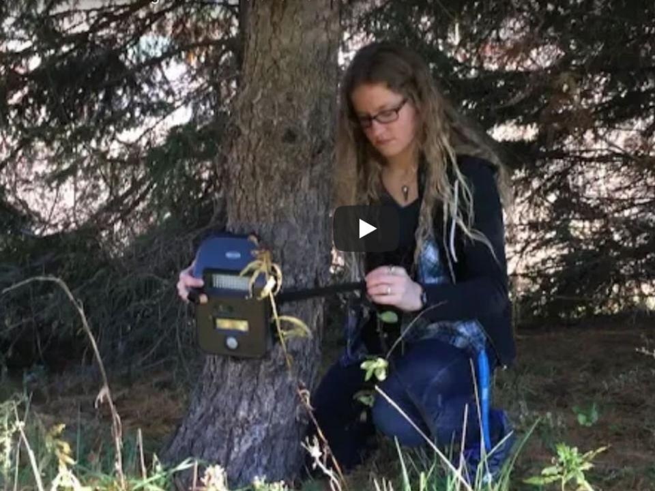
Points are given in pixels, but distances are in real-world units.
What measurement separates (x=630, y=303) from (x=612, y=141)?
895mm

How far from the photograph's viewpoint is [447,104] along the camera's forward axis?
335 centimetres

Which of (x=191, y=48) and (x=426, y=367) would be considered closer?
(x=426, y=367)

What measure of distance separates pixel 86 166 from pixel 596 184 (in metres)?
2.40

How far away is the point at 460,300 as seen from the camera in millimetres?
3041

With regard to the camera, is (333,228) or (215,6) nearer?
(333,228)

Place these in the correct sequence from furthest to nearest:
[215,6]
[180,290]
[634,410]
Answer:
[215,6]
[634,410]
[180,290]

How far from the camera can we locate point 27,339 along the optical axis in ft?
18.0

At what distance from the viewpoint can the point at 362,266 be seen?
3361 millimetres

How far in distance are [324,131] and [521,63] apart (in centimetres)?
163

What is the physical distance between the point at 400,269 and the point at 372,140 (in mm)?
435

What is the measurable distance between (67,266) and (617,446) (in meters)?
2.68

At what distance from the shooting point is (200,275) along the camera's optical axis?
3012 millimetres

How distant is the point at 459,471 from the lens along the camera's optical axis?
8.89ft

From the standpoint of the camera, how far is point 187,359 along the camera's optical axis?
4980mm

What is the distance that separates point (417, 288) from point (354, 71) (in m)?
0.66

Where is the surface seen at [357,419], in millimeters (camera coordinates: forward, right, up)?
(3486, 91, -533)

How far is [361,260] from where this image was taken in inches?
132

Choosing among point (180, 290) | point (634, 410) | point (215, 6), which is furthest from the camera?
point (215, 6)

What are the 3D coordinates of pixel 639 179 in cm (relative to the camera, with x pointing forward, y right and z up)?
(532, 146, 31)

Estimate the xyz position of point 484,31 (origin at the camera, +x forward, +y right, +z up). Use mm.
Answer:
(4898, 672, 919)

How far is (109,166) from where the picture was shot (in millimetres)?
5113

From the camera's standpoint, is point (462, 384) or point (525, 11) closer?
point (462, 384)
